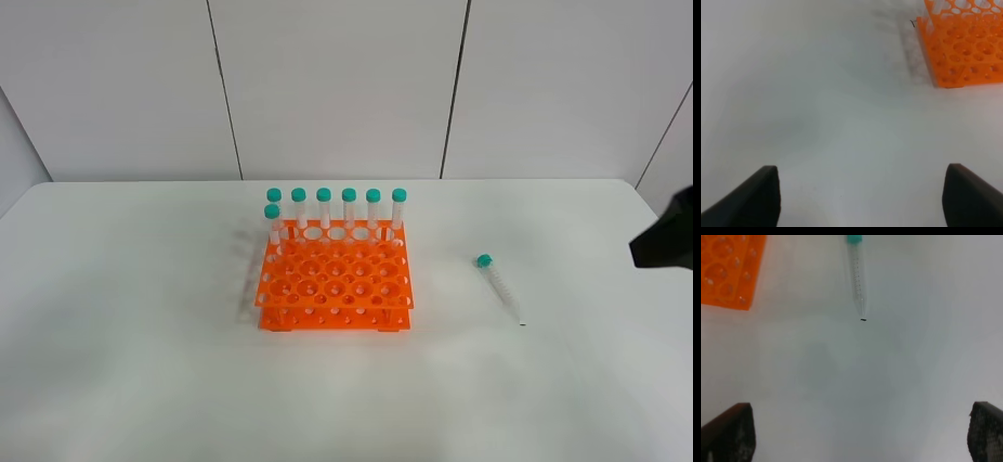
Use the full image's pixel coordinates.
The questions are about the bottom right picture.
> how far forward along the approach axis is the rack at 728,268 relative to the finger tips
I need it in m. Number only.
0.226
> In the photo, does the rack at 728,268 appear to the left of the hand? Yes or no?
yes
